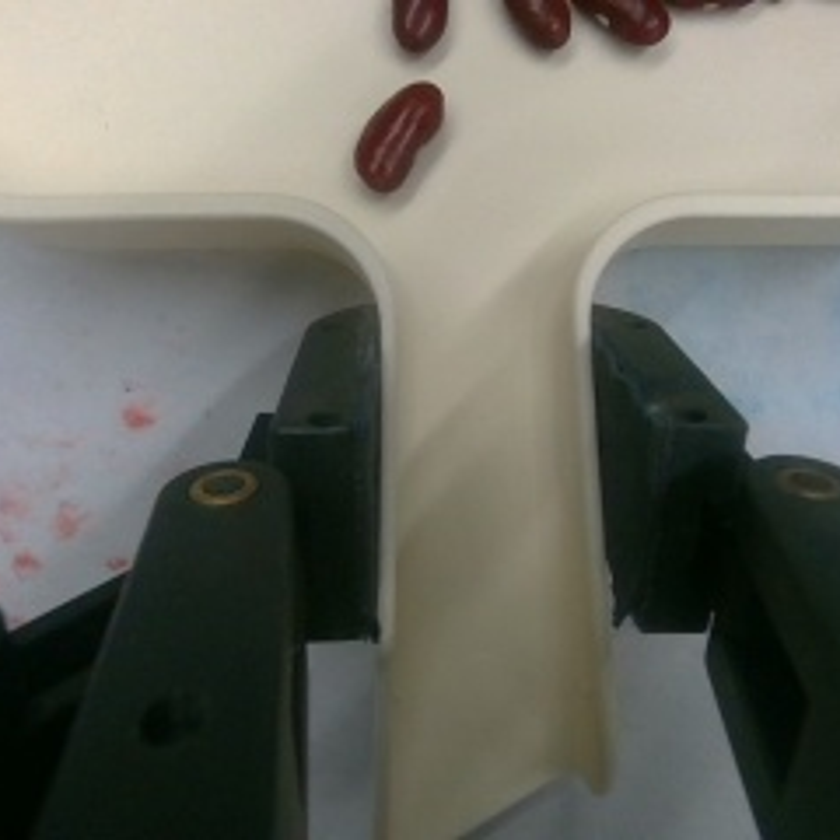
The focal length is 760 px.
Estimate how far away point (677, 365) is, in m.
0.078
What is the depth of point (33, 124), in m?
0.103
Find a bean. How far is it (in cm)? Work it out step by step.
Pixel: (404, 124)
Endpoints: (365, 180), (431, 85)
Size in pixels = √((431 − 365)² + (180 − 85)²) = 116 px
True size ≈ 1.5 cm
Distance = focal length × true size / size in pixels = 760 × 1.5 / 116 = 9.8 cm
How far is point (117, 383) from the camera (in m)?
0.111
